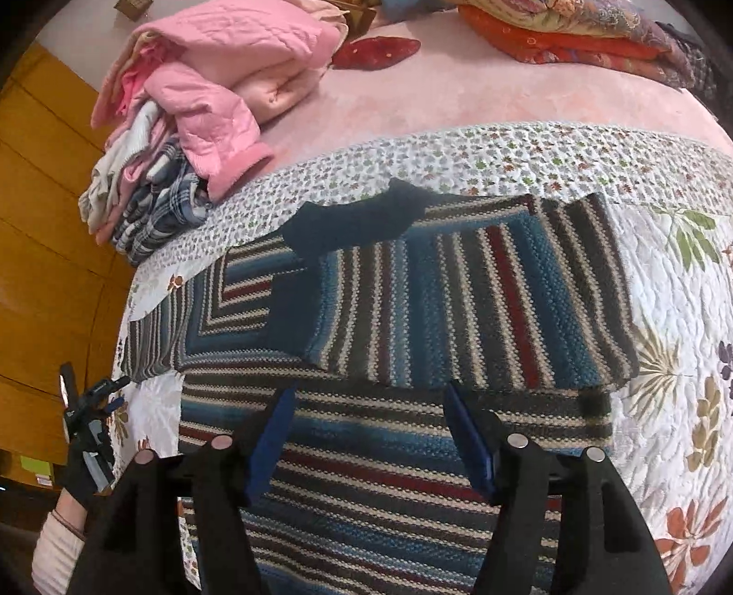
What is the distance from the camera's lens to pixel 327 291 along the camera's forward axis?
29.4 centimetres

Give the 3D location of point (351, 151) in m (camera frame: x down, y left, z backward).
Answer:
(-0.227, 0.024, -0.402)

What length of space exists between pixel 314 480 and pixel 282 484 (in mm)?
41

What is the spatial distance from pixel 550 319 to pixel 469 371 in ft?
0.260

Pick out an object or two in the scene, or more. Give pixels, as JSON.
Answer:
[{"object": "white floral quilted bedspread", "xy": [685, 412]}]

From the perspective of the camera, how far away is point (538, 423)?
177mm

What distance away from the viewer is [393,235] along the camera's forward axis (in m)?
0.295

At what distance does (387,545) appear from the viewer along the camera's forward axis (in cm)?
18.0

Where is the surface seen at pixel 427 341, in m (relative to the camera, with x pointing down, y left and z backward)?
(0.037, -0.051, -0.235)

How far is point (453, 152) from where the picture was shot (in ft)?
1.077

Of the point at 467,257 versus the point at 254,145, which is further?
the point at 254,145

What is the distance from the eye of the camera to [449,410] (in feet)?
0.347

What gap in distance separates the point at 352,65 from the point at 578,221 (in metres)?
0.705

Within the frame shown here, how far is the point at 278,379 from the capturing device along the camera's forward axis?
0.286m

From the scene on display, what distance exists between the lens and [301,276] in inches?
12.60

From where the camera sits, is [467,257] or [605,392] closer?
[605,392]

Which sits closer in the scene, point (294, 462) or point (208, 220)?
point (294, 462)

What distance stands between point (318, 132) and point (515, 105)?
1.164 feet
